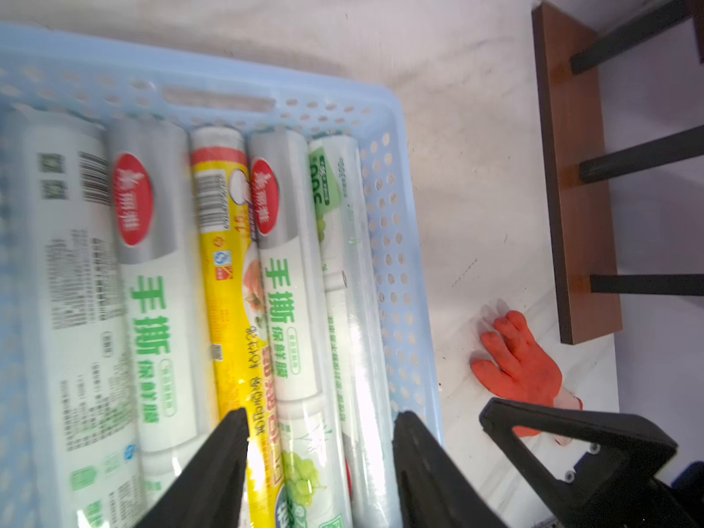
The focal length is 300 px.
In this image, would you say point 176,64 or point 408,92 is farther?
point 408,92

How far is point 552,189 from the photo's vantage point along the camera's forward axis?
461mm

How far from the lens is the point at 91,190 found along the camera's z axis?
0.506ft

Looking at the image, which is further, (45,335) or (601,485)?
(601,485)

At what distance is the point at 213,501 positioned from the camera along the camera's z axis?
0.222 feet

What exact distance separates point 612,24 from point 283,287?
0.714 metres

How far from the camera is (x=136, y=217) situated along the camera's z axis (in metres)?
0.164

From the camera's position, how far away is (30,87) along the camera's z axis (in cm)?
13.2

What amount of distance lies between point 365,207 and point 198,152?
0.431 feet

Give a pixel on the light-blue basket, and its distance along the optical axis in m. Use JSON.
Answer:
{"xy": [183, 73], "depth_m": 0.147}

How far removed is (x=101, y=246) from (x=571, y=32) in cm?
70.1

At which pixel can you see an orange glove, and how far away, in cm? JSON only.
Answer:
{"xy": [522, 361], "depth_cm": 38.7}

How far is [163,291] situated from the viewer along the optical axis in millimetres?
169

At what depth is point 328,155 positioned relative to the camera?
9.46 inches

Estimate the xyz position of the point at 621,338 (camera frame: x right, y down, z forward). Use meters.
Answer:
(0.454, 0.117, 0.545)

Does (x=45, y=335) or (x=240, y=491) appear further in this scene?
(x=45, y=335)

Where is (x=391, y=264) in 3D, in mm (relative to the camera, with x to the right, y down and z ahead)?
(31, 0, 241)

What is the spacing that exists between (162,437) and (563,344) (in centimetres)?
51.5

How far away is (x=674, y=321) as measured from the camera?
0.499 meters
